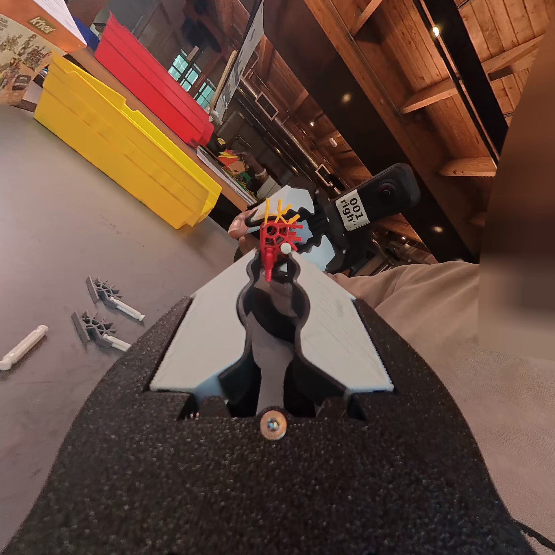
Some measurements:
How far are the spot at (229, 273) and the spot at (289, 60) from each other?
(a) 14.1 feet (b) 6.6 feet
(a) 14.1 feet
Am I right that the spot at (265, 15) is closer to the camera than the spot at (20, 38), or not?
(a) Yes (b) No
(b) No
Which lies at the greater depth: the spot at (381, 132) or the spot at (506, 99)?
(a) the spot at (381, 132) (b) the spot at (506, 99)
(a) the spot at (381, 132)
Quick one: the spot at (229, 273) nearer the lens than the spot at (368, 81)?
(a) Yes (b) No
(a) Yes
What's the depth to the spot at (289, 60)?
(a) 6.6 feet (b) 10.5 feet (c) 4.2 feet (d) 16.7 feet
(b) 10.5 feet
